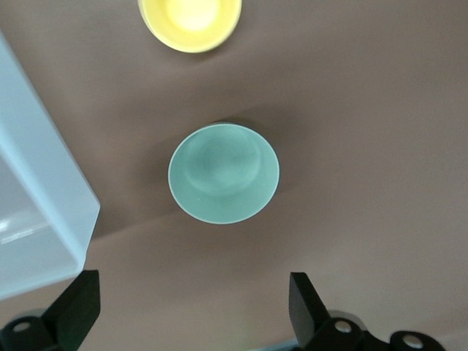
Quick check: width of the pale green bowl?
a) 4.8 inches
b) 2.3 inches
c) 9.9 inches
a
